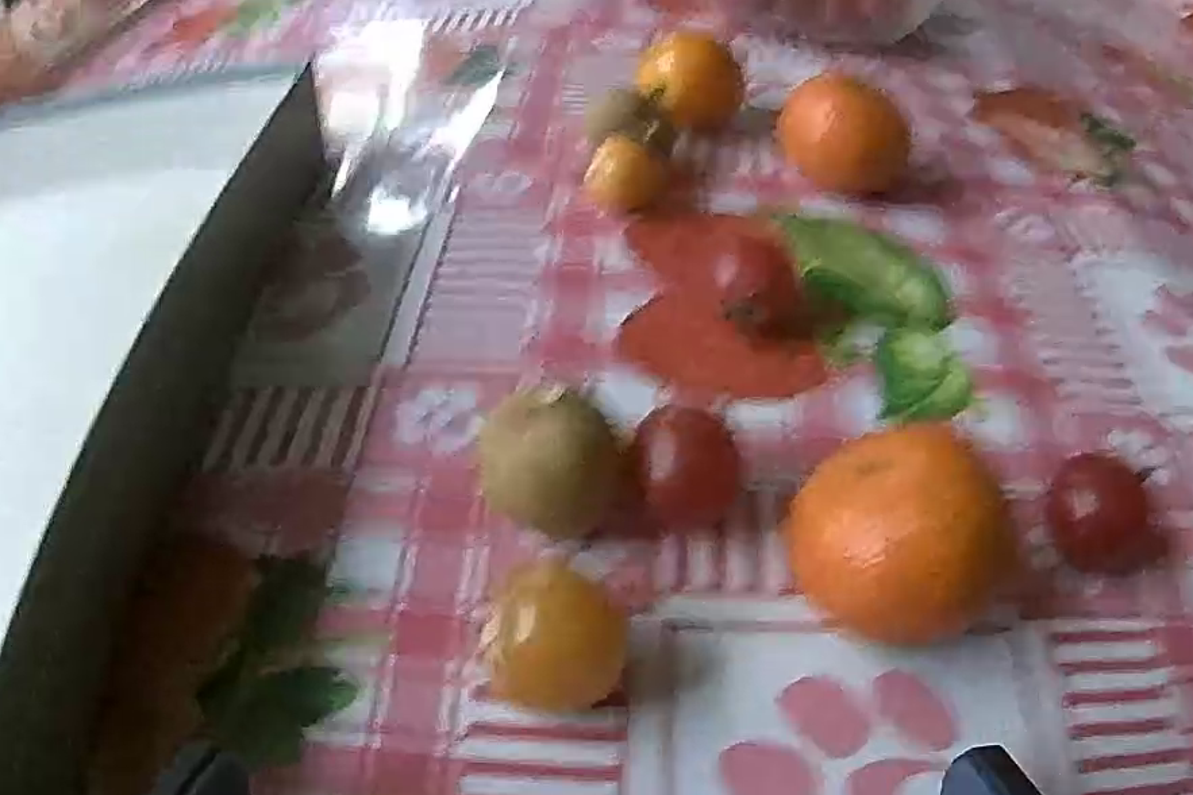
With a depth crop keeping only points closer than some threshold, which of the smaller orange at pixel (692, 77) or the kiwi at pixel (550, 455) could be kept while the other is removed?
the kiwi

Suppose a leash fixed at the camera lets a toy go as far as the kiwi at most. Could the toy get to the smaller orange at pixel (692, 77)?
no

